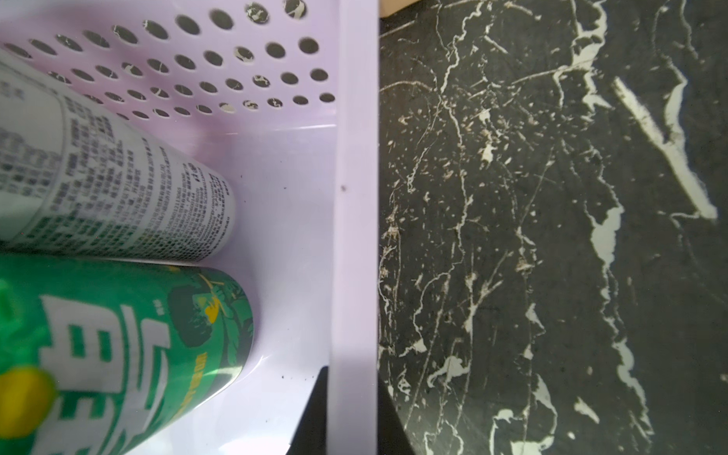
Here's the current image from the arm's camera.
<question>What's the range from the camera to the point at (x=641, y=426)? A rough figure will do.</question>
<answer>0.12 m</answer>
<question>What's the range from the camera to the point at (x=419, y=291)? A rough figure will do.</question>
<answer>0.14 m</answer>
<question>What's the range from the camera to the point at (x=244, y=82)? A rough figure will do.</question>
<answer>0.13 m</answer>
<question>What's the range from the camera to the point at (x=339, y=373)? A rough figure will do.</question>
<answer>0.06 m</answer>
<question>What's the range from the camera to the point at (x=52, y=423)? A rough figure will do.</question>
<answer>0.05 m</answer>
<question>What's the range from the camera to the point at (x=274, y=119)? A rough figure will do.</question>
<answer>0.16 m</answer>
